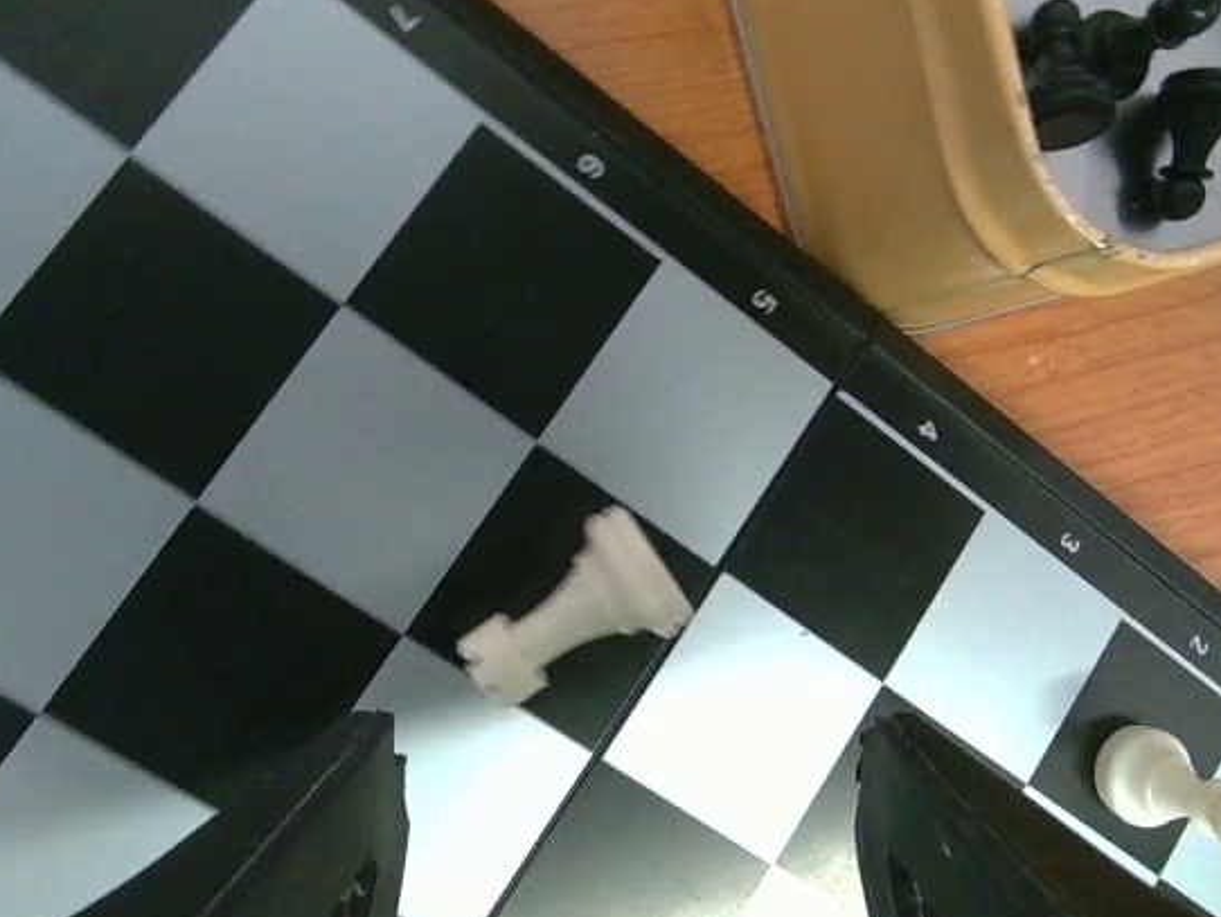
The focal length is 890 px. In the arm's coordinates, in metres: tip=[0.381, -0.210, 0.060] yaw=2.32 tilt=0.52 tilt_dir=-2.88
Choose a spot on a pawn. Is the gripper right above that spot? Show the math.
Pawn: pixel (1201, 102)
Where the gripper would land: (581, 701)
Gap right in the image ≈ 0.107 m
Gap up in the image ≈ 0.093 m
Image right, in the arm's axes = (cos(yaw), sin(yaw)) = (cos(2.32), sin(2.32)) = (-0.681, 0.732)
Image up, in the arm's axes = (-sin(yaw), cos(yaw)) = (-0.732, -0.681)
Move = gap right × image right + gap up × image up = 0.107 × (-0.681, 0.732) + 0.093 × (-0.732, -0.681) = (-0.141, 0.015) m
Target = tip + move = (0.381, -0.210) + (-0.141, 0.015) = (0.240, -0.195) m
Length of the move = √((-0.141)² + 0.015²) = 0.142 m
Lined up (within 0.02 m)? 0.142 ≥ 0.02, so no
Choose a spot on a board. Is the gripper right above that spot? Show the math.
Board: pixel (309, 298)
Where the gripper would land: (581, 701)
Gap right in the image ≈ -0.035 m
Gap up in the image ≈ 0.055 m
Image right, in the arm's axes = (cos(yaw), sin(yaw)) = (cos(2.32), sin(2.32)) = (-0.681, 0.732)
Image up, in the arm's axes = (-sin(yaw), cos(yaw)) = (-0.732, -0.681)
Move = gap right × image right + gap up × image up = -0.035 × (-0.681, 0.732) + 0.055 × (-0.732, -0.681) = (-0.016, -0.063) m
Target = tip + move = (0.381, -0.210) + (-0.016, -0.063) = (0.365, -0.273) m
Length of the move = √((-0.016)² + (-0.063)²) = 0.065 m
Lined up (within 0.02 m)? 0.065 ≥ 0.02, so no
